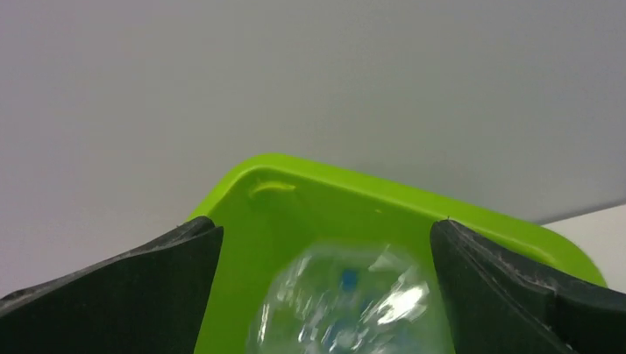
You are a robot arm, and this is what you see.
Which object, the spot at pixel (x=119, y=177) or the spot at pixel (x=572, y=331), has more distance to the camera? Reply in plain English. The spot at pixel (x=119, y=177) is further.
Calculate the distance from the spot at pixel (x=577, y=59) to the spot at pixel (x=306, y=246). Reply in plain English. It's about 34.3 centimeters.
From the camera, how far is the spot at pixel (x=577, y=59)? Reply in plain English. Estimated at 37.4 centimeters.
